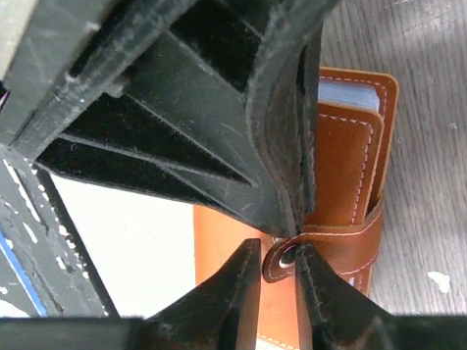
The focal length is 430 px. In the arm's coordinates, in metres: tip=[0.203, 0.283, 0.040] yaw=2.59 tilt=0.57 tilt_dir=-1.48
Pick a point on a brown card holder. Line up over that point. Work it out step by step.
Brown card holder: pixel (354, 130)
Going straight down, the gripper lands at: (275, 249)
Offset right in the image ≈ 0.024 m
Offset up in the image ≈ 0.045 m
Image right, in the arm's axes = (cos(yaw), sin(yaw)) = (cos(2.59), sin(2.59)) = (-0.852, 0.524)
Image up, in the arm's axes = (-sin(yaw), cos(yaw)) = (-0.524, -0.852)
Move = offset right × image right + offset up × image up = 0.024 × (-0.852, 0.524) + 0.045 × (-0.524, -0.852) = (-0.044, -0.026) m
Goal = tip + move = (0.203, 0.283) + (-0.044, -0.026) = (0.159, 0.257) m
Distance to move = √((-0.044)² + (-0.026)²) = 0.051 m
Lined up before the move (within 0.02 m)? 0.051 ≥ 0.02, so no
